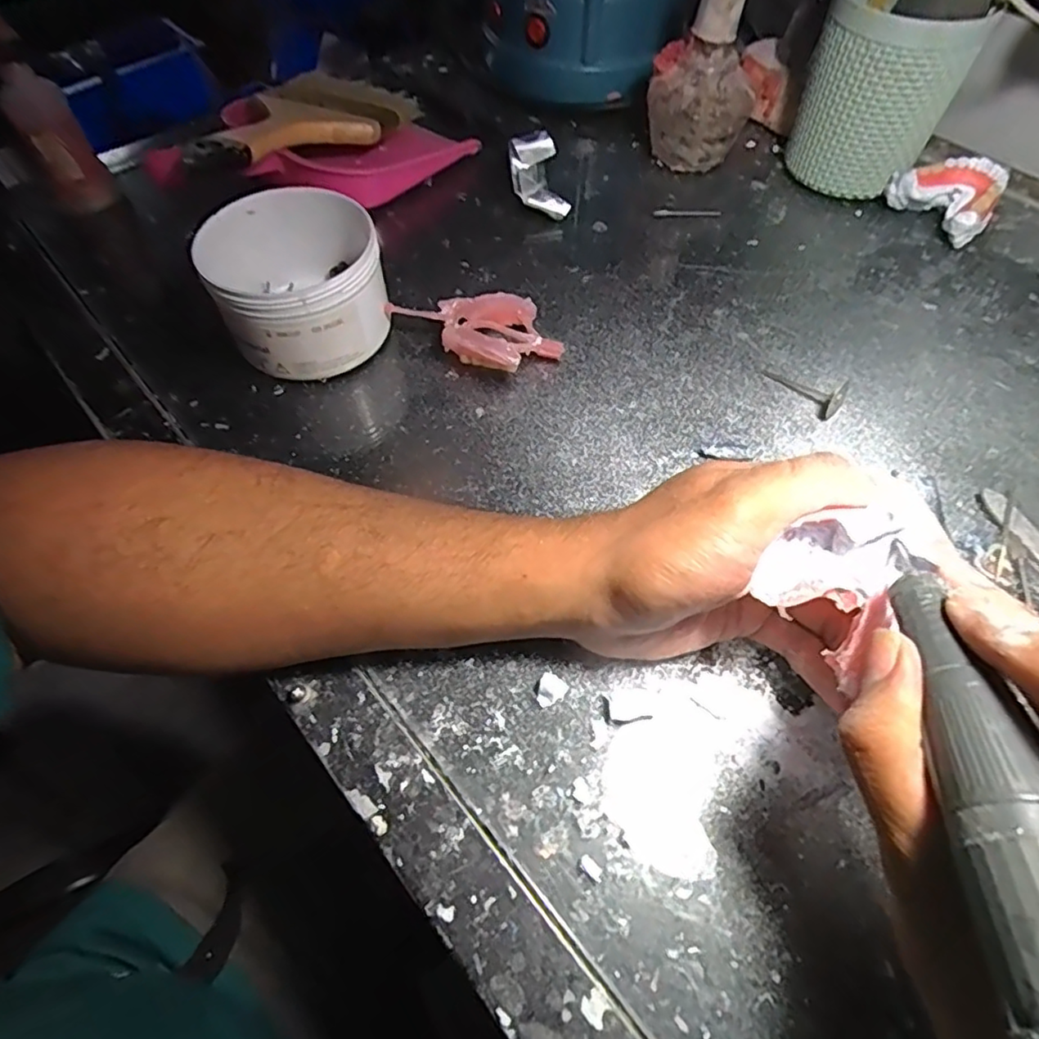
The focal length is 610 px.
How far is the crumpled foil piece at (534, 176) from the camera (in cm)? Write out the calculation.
Endpoints: (533, 131), (557, 221)
True size: about 6.7 cm
Size in pixels = sqrt((557 - 533)^2 + (221 - 131)^2) = 93 px
Distance = focal length * true size / size in pixels = 610 * 6.7 / 93 = 43.9 cm
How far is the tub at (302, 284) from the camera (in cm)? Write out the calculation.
Endpoints: (194, 268), (383, 269)
True size: about 10.5 cm
Size in pixels = sqrt((383 - 194)^2 + (269 - 268)^2) = 189 px
Distance = focal length * true size / size in pixels = 610 * 10.5 / 189 = 33.9 cm
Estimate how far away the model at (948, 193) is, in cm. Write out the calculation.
Endpoints: (894, 174), (982, 232)
True size: about 7.3 cm
Size in pixels = sqrt((982 - 894)^2 + (232 - 174)^2) = 105 px
Distance = focal length * true size / size in pixels = 610 * 7.3 / 105 = 42.4 cm
